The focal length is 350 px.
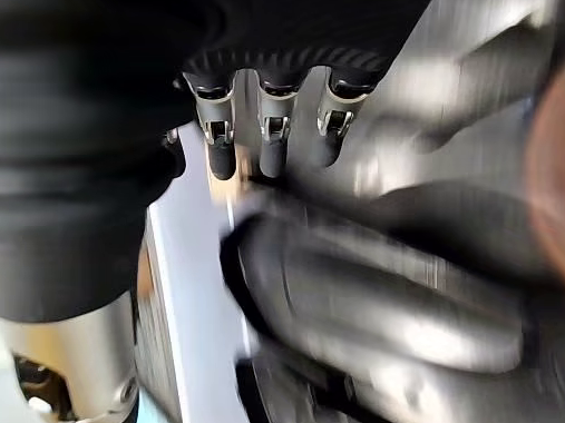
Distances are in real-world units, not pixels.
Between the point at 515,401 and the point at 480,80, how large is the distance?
0.531 ft

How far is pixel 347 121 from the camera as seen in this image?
0.145 meters

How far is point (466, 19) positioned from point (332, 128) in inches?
3.45

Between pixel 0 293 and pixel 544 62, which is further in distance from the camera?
pixel 544 62

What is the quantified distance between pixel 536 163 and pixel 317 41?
13.8cm

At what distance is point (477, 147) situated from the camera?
18.1 centimetres

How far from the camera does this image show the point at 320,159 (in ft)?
0.539

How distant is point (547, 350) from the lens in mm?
175

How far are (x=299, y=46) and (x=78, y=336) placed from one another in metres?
0.079

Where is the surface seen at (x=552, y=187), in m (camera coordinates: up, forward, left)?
(0.010, 0.165, -0.117)

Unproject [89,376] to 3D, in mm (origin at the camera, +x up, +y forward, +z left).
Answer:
(-39, 78, 45)

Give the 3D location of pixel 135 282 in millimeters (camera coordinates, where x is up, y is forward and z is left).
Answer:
(-16, 78, 34)

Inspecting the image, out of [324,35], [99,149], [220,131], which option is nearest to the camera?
[99,149]

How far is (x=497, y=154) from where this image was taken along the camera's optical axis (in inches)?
6.92

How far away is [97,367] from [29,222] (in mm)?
42

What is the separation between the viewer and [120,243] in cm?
6.7

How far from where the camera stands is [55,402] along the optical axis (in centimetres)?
7.8

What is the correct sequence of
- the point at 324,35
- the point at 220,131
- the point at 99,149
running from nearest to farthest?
1. the point at 99,149
2. the point at 324,35
3. the point at 220,131

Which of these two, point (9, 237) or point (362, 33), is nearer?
point (9, 237)

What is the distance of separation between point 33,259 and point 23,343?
0.024m

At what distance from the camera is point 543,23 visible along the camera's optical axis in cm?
15.6

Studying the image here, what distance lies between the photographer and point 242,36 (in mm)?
70

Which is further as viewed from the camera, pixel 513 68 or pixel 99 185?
pixel 513 68
